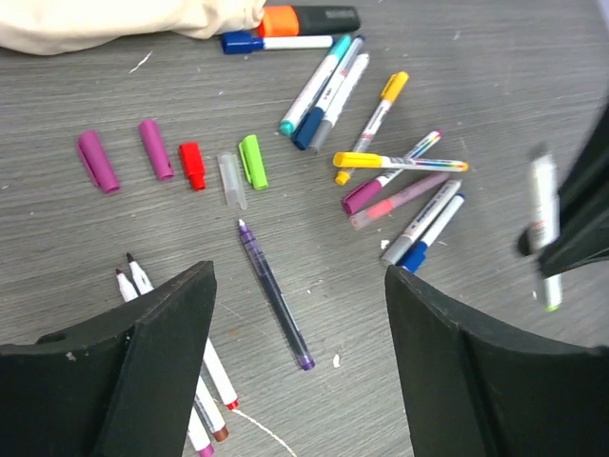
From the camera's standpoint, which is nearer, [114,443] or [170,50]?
[114,443]

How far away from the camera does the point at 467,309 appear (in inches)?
3.85

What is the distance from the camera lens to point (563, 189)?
190mm

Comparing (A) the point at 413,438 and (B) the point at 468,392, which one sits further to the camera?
(A) the point at 413,438

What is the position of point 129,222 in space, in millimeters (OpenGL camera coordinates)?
(-118, 5, -251)

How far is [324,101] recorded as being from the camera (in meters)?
0.319

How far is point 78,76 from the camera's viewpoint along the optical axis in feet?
0.847

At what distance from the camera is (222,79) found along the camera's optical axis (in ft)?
0.981

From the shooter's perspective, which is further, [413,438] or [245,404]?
[245,404]

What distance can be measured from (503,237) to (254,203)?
26.2 cm

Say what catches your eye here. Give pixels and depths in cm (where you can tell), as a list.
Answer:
- beige cloth [125, 19]: 24.7 cm
- green cap [252, 160]: 28.4 cm
- blue-capped pen [277, 43]: 31.5 cm
- purple pen [274, 296]: 27.1 cm
- clear cap [230, 180]
- red cap [191, 165]: 26.4 cm

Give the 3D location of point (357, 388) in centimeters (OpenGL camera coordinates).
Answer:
(4.0, -12.3, -28.7)

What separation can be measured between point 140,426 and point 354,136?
295 mm

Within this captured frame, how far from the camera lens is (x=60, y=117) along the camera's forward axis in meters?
0.248

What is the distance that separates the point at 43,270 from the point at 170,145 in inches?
4.59

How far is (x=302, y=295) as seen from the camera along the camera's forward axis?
0.939 feet

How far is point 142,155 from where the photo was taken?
263mm

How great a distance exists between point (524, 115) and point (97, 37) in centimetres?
44.1
